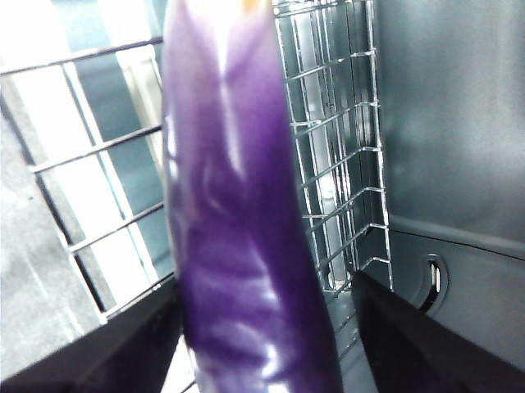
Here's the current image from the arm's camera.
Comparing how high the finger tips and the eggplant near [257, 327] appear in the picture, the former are higher.
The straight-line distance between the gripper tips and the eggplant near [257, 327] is 0.029 m.
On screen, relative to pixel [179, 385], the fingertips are higher.
